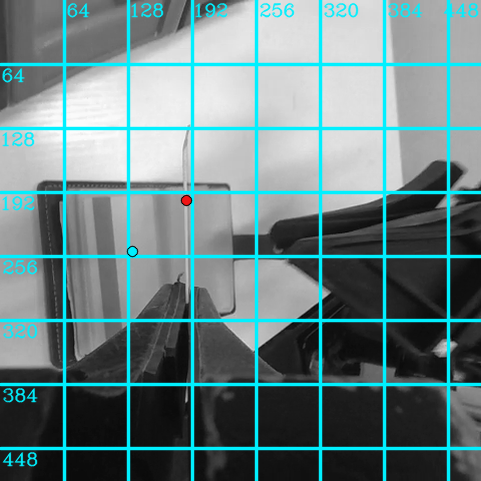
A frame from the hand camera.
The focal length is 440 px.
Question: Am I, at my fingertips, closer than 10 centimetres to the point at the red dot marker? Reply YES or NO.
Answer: NO

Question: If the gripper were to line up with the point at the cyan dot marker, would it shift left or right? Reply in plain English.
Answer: Left, as far as I can tell.

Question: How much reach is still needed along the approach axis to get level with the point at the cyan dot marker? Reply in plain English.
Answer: About 8.5 centimetres along the axis.

